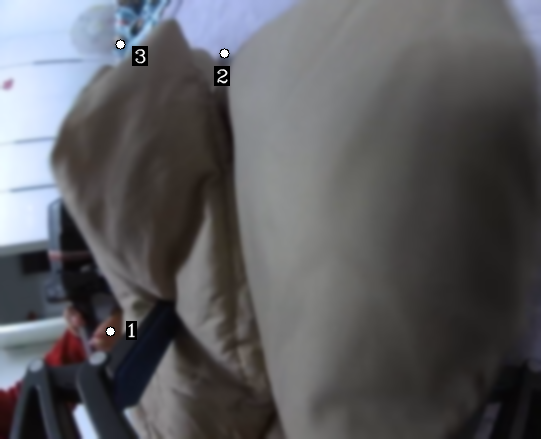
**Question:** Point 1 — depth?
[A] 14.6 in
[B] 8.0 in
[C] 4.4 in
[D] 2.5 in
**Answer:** [B] 8.0 in

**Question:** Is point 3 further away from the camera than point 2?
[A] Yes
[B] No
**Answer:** [A] Yes

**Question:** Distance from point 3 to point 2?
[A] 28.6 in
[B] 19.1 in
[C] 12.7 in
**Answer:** [A] 28.6 in

